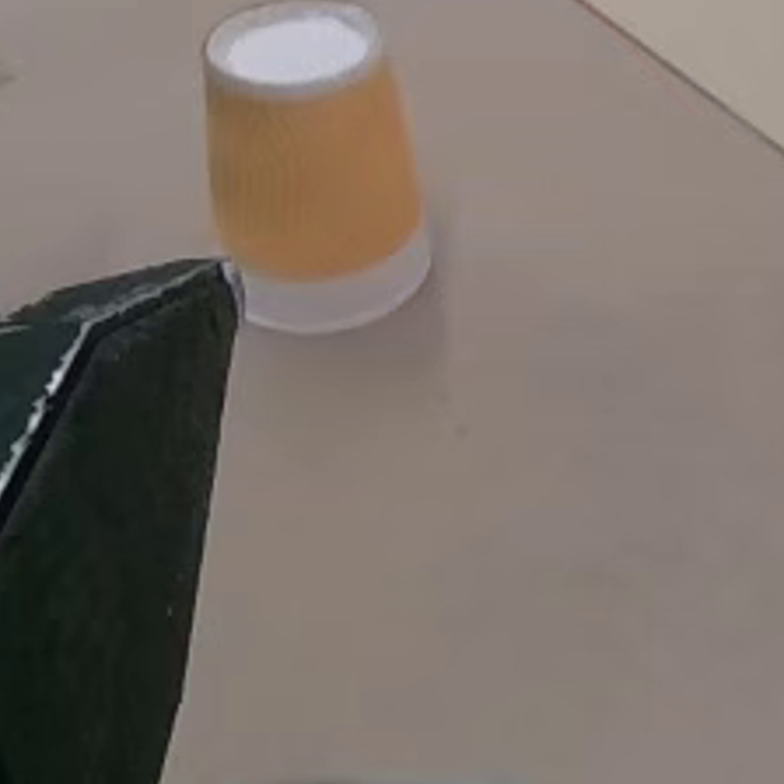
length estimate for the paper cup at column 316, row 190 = 10cm.
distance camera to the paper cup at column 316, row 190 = 41cm.
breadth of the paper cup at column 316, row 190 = 6cm.
